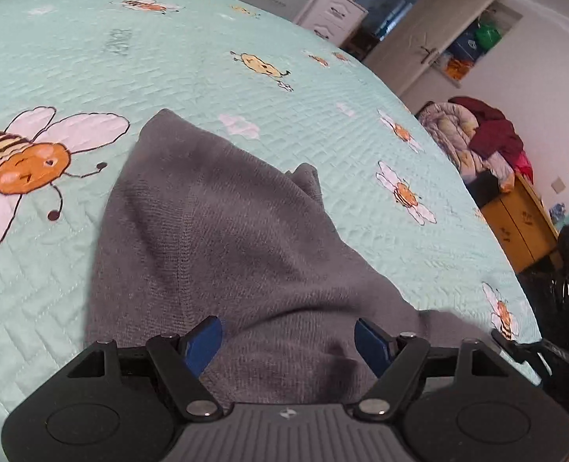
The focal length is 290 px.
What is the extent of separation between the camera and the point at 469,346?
78mm

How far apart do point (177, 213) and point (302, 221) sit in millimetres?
93

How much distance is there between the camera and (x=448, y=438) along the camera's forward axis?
45mm

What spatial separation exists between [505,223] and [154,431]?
1651 millimetres

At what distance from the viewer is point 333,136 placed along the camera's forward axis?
0.463 meters

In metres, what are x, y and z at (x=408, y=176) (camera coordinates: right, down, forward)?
(0.249, -0.114, 0.553)

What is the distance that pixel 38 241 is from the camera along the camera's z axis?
5.39 inches

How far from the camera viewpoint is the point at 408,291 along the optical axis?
314mm

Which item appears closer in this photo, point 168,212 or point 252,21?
point 168,212

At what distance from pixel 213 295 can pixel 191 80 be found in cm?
31.6

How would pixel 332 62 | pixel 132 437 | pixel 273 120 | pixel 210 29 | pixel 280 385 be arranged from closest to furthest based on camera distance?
pixel 132 437 < pixel 280 385 < pixel 273 120 < pixel 210 29 < pixel 332 62

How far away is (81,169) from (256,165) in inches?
5.41

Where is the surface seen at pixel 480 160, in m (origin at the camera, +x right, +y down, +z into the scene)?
(1.001, -0.384, 1.241)

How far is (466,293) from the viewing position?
1.332 ft

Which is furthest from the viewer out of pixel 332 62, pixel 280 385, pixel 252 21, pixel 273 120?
pixel 332 62

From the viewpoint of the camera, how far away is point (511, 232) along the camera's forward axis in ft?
3.863

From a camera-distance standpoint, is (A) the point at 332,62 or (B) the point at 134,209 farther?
(A) the point at 332,62

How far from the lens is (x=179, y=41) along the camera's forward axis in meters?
0.412

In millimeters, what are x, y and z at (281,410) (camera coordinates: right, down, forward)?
(-1, 41, 59)

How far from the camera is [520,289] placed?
630mm

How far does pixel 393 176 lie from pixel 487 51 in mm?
2480

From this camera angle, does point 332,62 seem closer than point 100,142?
No
